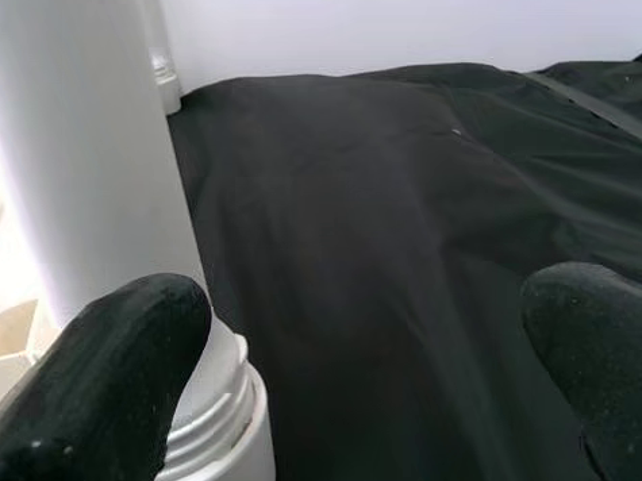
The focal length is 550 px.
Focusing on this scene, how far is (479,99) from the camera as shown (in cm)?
51.9

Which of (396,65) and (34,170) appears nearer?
(34,170)

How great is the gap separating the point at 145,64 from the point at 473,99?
43.9cm

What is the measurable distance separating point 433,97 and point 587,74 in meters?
0.149

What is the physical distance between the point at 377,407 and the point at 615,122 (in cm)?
38.1

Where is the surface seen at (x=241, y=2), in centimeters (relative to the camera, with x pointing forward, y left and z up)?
(53.7, 7.9, 23.6)

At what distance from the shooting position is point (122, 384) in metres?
0.069

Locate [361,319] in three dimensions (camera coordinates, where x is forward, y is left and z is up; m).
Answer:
(0.282, -0.021, -0.041)

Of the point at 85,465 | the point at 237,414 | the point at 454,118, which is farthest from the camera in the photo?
the point at 454,118

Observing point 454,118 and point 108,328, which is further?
point 454,118

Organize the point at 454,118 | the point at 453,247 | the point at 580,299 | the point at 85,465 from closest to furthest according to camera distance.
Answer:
the point at 85,465 < the point at 580,299 < the point at 453,247 < the point at 454,118

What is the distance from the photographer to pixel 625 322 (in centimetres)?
7.4

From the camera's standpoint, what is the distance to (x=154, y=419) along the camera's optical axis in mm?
80

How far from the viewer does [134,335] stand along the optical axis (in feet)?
0.245

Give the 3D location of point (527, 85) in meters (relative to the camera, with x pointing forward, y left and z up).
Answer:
(0.535, -0.203, 0.152)

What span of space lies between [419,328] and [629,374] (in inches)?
8.03

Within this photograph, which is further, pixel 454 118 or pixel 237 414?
pixel 454 118

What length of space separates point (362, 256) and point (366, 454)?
0.128 meters

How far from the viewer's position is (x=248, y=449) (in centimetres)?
17.4

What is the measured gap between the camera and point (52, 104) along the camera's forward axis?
11.9 centimetres

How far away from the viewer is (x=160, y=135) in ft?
0.453

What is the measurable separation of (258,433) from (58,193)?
0.100m

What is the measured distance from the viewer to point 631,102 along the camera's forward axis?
506mm
